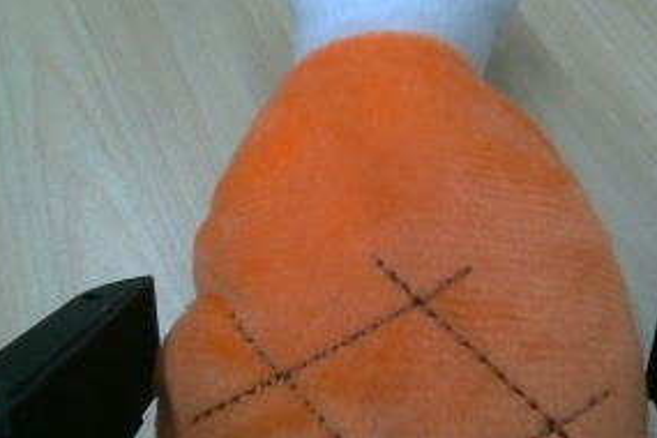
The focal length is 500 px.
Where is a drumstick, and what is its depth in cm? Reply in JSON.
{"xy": [406, 300], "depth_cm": 6.7}
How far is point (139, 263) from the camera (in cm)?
12.5
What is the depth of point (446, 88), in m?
0.081
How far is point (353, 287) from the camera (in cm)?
6.8
